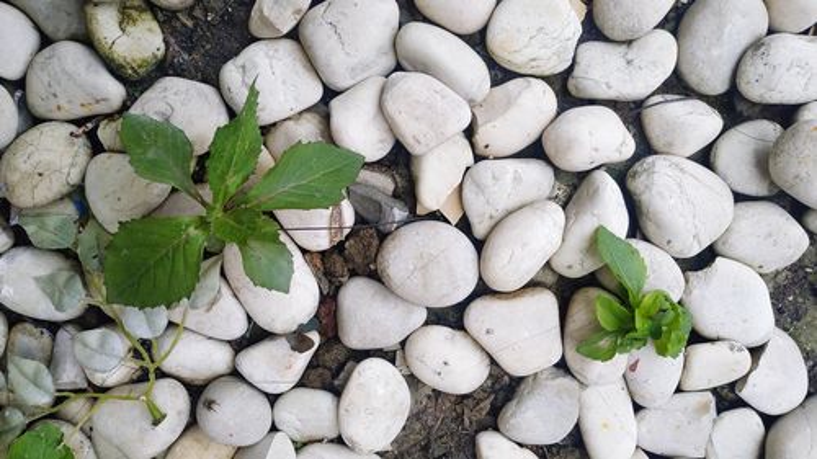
Edge to edge, the smooth round stone @ <677, 213> spans 4.7 centimeters.
Edge to edge, the green leaf @ <306, 178> spans 3.1 centimeters.
Edge to edge, the green plant sprout @ <633, 307> spans 5.2 centimeters.
The longest visible dimension of the green leaf @ <306, 178> is 6.1 centimeters.
The depth of the green plant sprout @ <633, 307> is 71.4 centimeters.
A string stretched from the smooth round stone @ <677, 213> to the green plant @ <229, 208> would measure 22.7 centimeters.
The green leaf @ <306, 178> is at a depth of 65.9 centimeters.
